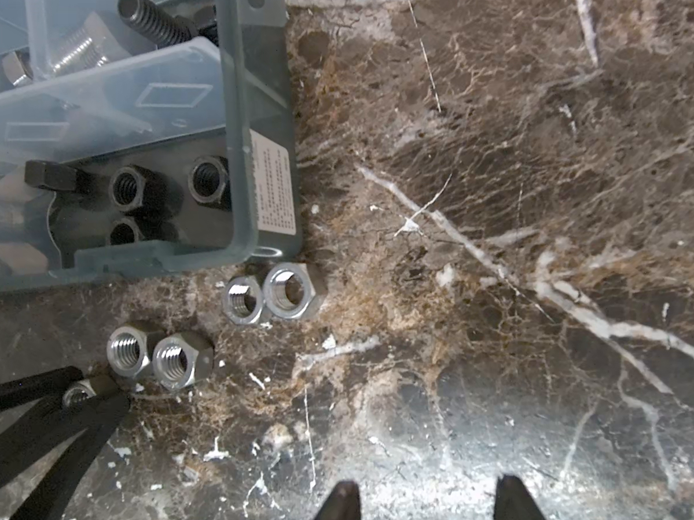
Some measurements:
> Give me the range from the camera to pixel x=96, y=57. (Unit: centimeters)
19.4
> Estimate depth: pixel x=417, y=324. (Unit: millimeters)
168
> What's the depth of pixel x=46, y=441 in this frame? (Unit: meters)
0.189
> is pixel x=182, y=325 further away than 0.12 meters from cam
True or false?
True
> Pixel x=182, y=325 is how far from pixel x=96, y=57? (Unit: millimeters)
116
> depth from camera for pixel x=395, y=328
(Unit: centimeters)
17.2
